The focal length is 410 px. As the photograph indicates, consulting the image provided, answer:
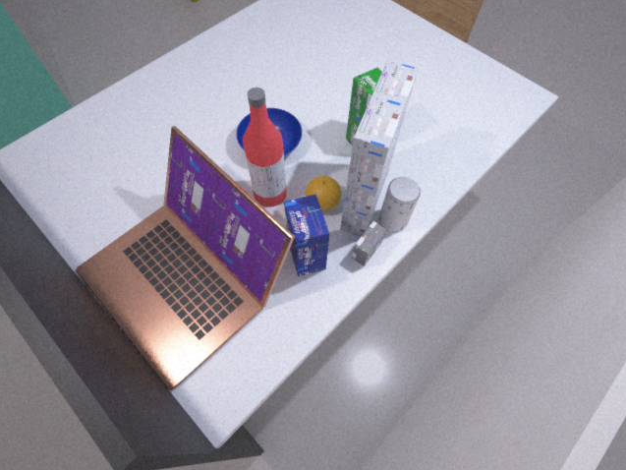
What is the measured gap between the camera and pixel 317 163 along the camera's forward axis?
993mm

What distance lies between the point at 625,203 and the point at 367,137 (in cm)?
63.3

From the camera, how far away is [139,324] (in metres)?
0.793

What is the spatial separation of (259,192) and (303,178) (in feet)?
0.435

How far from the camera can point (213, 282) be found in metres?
0.835

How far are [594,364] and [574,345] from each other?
93 mm

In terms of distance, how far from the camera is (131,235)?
88.3 cm

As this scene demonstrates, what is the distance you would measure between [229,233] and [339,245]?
0.796ft

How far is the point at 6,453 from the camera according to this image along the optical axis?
1442mm

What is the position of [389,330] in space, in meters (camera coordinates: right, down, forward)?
(0.310, 0.389, 1.662)

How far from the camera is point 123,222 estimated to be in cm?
91.1

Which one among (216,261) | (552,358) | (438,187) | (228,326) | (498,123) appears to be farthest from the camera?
(498,123)

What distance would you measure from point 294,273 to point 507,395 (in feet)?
1.464

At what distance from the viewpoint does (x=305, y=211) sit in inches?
29.11

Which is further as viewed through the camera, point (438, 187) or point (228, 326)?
point (438, 187)

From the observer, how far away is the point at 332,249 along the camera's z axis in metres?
0.887

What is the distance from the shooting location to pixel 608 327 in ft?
1.492

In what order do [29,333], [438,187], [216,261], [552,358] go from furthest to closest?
[438,187] → [216,261] → [552,358] → [29,333]

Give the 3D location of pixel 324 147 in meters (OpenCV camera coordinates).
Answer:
(0.029, -0.216, 1.016)

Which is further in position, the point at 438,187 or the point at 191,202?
the point at 438,187

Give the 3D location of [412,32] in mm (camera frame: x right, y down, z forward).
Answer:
(296, -603, 1223)

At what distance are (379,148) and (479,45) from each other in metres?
2.277
